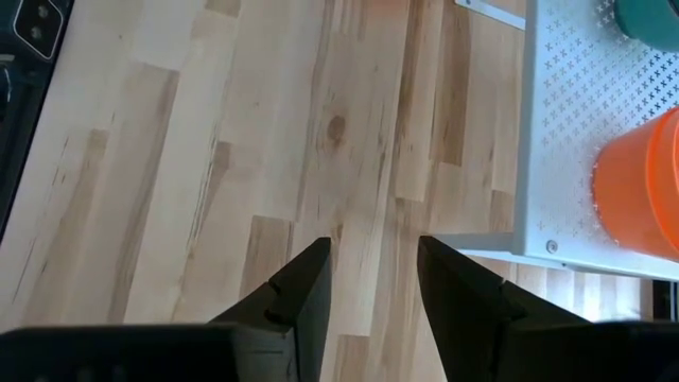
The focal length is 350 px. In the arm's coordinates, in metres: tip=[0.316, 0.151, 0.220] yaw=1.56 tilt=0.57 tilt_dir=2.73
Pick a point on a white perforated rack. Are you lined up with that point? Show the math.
White perforated rack: pixel (599, 81)
Where the gripper would land: (297, 249)
Error right in the image ≈ 0.238 m
Error up in the image ≈ 0.142 m
Image right, in the arm's axes = (cos(yaw), sin(yaw)) = (cos(1.56), sin(1.56)) = (0.011, 1.000)
Image up, in the arm's axes = (-sin(yaw), cos(yaw)) = (-1.000, 0.011)
Move = error right · image right + error up · image up = 0.238 · (0.011, 1.000) + 0.142 · (-1.000, 0.011) = (-0.139, 0.240) m
Goal = tip + move = (0.316, 0.151) + (-0.139, 0.240) = (0.177, 0.391) m
Distance to move = √((-0.139)² + 0.240²) = 0.277 m
Lined up (within 0.02 m)? 0.277 ≥ 0.02, so no
